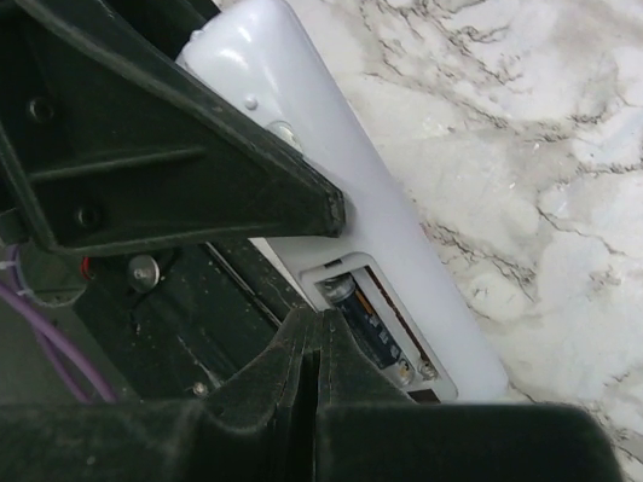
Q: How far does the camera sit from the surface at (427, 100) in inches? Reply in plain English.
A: The depth of the surface at (427, 100) is 12.1 inches.
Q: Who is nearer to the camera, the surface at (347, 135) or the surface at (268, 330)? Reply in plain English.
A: Between the surface at (347, 135) and the surface at (268, 330), the one closer to the camera is the surface at (347, 135).
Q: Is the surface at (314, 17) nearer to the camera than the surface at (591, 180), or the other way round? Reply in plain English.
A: Between the surface at (591, 180) and the surface at (314, 17), the one closer to the camera is the surface at (591, 180).
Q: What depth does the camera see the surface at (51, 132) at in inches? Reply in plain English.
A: The surface at (51, 132) appears at a camera distance of 5.1 inches.
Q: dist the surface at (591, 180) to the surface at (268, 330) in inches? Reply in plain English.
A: A straight line from the surface at (591, 180) to the surface at (268, 330) would be 9.1 inches long.
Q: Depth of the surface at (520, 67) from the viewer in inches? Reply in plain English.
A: Measured from the camera, the surface at (520, 67) is 11.3 inches away.
